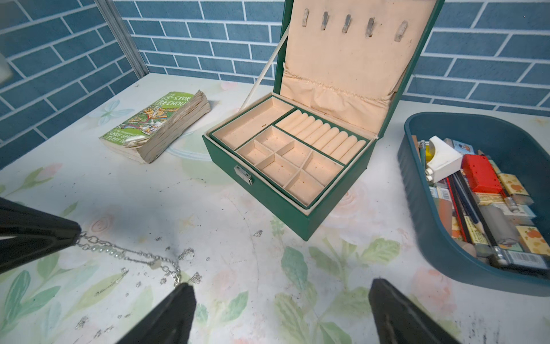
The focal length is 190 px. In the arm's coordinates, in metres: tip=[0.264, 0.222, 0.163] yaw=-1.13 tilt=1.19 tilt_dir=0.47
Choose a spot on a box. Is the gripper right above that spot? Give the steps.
Box: at (342, 74)
Going straight down, the gripper lands at: (289, 329)
Gap right in the picture ≈ 0.104 m
Gap up in the picture ≈ 0.315 m
Picture right, in the arm's axes = (cos(yaw), sin(yaw)) = (cos(-1.13), sin(-1.13)) = (0.427, -0.904)
Picture up, in the arm's axes = (-sin(yaw), cos(yaw)) = (0.904, 0.427)
Move = gap right × picture right + gap up × picture up = 0.104 × (0.427, -0.904) + 0.315 × (0.904, 0.427) = (0.329, 0.040) m
Goal = tip + move = (0.264, 0.222) + (0.329, 0.040) = (0.593, 0.262) m
Length of the move = √(0.329² + 0.040²) = 0.331 m
Lined up (within 0.02 m)? 0.331 ≥ 0.02, so no
